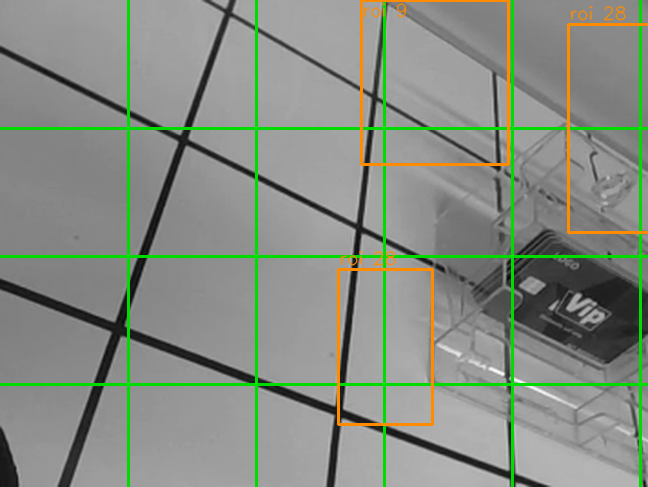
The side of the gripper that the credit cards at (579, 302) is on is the right.
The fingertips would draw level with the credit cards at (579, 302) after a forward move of 22.2cm.
